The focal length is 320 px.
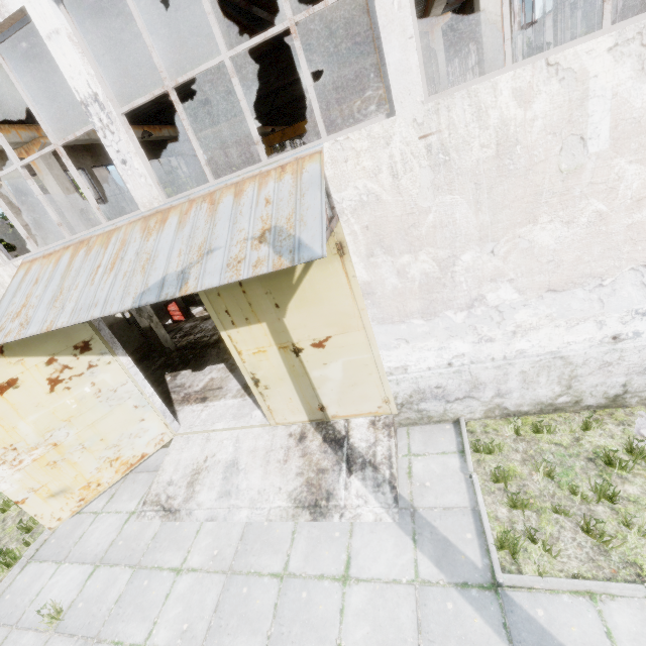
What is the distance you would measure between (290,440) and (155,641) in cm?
354

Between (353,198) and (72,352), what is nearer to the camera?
(353,198)

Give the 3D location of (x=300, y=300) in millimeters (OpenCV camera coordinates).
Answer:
(-389, -389, 5535)

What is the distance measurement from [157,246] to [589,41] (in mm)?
5576

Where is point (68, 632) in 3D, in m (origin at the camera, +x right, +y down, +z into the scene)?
(-4.18, 5.08, 5.30)

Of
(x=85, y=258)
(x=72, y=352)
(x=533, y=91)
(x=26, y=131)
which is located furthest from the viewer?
(x=26, y=131)

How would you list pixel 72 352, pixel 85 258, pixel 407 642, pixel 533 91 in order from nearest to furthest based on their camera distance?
1. pixel 533 91
2. pixel 407 642
3. pixel 85 258
4. pixel 72 352

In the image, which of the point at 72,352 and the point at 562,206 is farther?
the point at 72,352

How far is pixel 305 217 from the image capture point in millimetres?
3715

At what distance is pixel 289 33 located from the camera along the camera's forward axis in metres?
14.2

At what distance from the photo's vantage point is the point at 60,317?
15.3ft

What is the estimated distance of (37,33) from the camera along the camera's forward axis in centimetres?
811

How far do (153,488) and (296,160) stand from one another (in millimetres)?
7441

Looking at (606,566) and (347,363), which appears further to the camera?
(347,363)

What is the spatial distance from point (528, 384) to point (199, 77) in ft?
60.1

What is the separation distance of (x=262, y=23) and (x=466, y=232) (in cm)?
1356

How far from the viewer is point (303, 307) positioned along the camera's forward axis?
5.60 metres

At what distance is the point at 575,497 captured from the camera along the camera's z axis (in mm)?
4629

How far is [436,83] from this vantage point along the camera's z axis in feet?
43.9

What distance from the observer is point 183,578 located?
545cm

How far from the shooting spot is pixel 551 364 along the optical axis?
535cm

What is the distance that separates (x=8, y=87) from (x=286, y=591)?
50.0 ft

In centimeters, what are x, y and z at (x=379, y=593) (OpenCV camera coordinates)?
(76, 369, 441)
